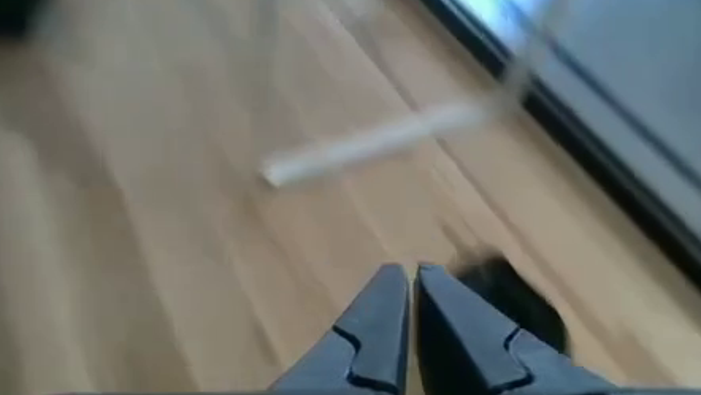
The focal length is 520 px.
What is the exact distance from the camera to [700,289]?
0.351 metres

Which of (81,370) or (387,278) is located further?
(81,370)

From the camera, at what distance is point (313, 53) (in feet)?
1.450

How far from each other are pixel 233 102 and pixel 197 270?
5.69 inches

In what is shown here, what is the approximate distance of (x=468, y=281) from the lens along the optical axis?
0.987ft

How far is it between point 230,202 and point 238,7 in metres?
0.217

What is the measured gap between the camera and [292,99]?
15.93 inches

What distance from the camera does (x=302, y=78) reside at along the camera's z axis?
422 millimetres

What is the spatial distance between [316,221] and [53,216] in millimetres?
159

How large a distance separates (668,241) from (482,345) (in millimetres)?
365

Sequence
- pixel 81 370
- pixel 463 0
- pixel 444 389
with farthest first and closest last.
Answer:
pixel 463 0
pixel 81 370
pixel 444 389

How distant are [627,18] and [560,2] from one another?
7.338ft

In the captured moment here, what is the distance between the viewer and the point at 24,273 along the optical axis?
290 millimetres

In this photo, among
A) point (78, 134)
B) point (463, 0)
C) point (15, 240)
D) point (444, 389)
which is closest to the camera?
point (444, 389)

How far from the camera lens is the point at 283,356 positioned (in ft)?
0.928

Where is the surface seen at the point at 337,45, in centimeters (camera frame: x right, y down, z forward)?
(-1.2, -13.4, 45.4)

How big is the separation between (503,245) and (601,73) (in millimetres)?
1876

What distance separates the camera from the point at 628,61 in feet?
6.635

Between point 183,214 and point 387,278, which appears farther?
point 183,214

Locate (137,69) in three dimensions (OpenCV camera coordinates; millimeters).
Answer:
(-164, -99, 399)

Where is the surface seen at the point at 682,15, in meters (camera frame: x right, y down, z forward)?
(1.529, -0.840, 2.307)

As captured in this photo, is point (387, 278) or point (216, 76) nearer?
point (387, 278)

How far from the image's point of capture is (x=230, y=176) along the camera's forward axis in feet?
1.151
